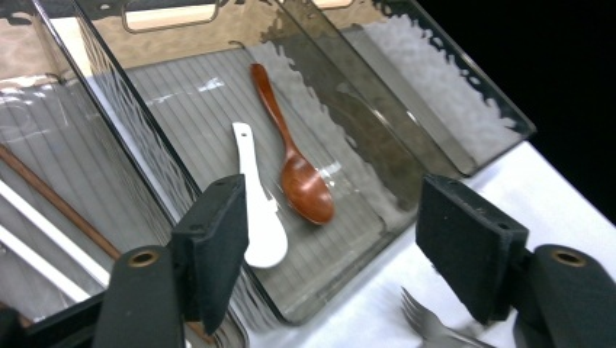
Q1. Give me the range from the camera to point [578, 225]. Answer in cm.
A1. 39

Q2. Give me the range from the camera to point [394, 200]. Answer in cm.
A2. 28

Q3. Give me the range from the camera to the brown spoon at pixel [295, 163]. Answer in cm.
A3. 27

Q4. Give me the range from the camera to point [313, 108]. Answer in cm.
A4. 32

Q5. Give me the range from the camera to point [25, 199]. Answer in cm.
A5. 20

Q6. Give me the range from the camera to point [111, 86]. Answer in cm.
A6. 22

